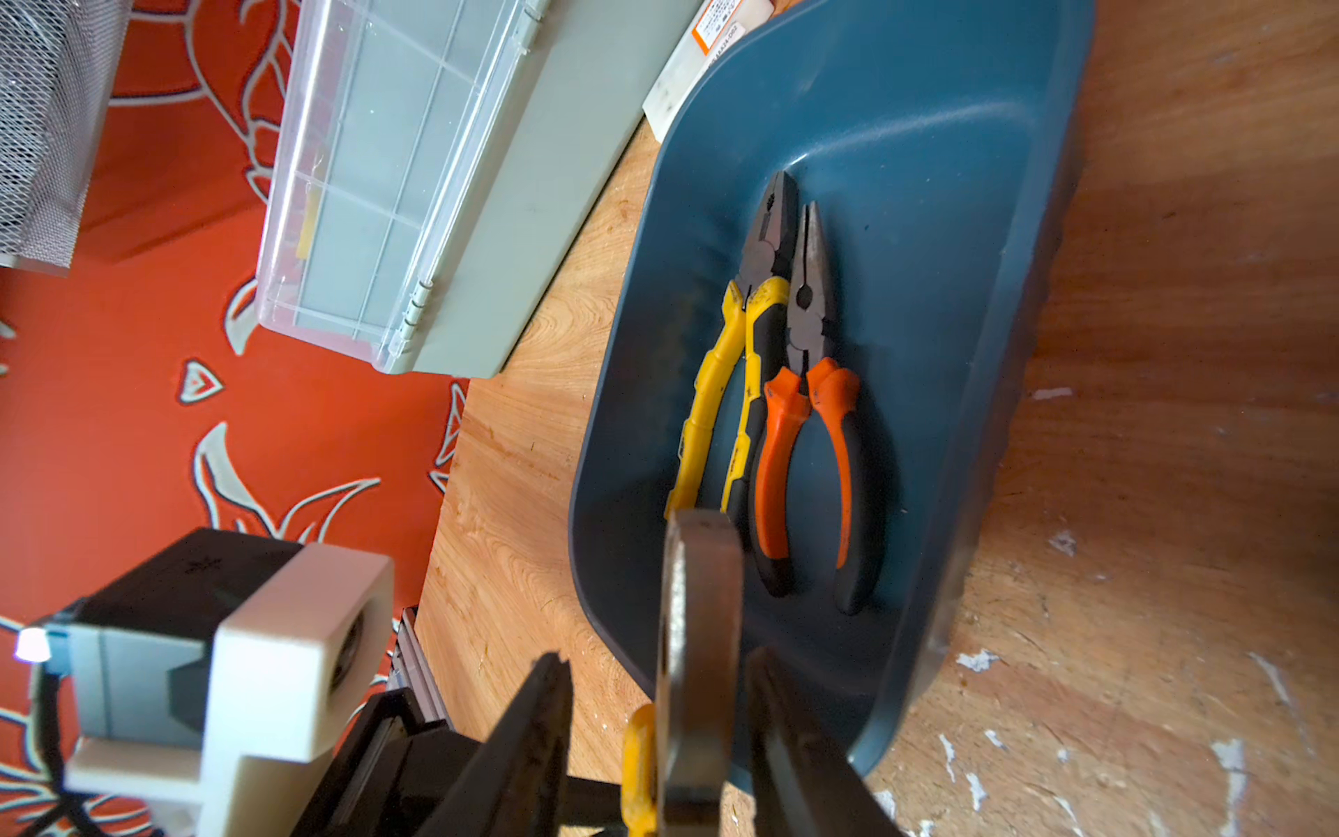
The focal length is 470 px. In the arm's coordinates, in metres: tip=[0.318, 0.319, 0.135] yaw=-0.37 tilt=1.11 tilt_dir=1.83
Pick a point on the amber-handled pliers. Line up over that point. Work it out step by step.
Amber-handled pliers: at (811, 379)
Spot straight below the gripper: (914, 641)
Error right in the picture ≈ -0.018 m
Error up in the picture ≈ 0.095 m
Picture right, in the arm's axes = (cos(yaw), sin(yaw)) = (cos(-0.37), sin(-0.37)) = (0.932, -0.362)
Picture up, in the arm's axes = (-sin(yaw), cos(yaw)) = (0.362, 0.932)
Move = error right * picture right + error up * picture up = -0.018 * (0.932, -0.362) + 0.095 * (0.362, 0.932) = (0.018, 0.095) m
Goal = tip + move = (0.318, 0.319) + (0.018, 0.095) = (0.336, 0.414) m
Length of the move = sqrt(0.018^2 + 0.095^2) = 0.097 m
Already lined up (within 0.02 m)? 0.097 >= 0.02, so no
